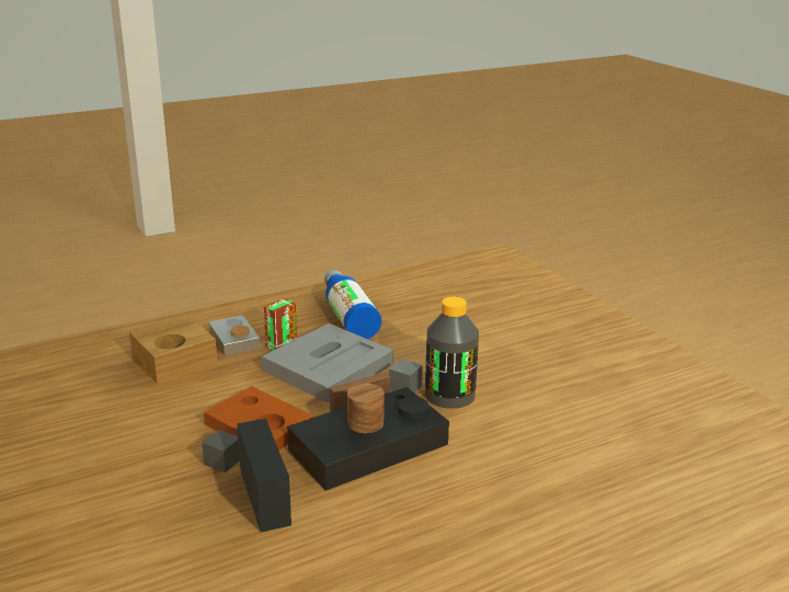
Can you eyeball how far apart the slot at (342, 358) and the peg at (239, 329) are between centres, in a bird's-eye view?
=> 0.168 m
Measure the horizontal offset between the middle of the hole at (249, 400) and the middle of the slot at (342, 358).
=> 0.150 m
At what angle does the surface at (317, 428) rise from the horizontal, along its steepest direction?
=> 0°
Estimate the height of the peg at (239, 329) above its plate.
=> 0.006 m
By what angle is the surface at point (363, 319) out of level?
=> 90°
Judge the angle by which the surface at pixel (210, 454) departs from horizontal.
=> 90°
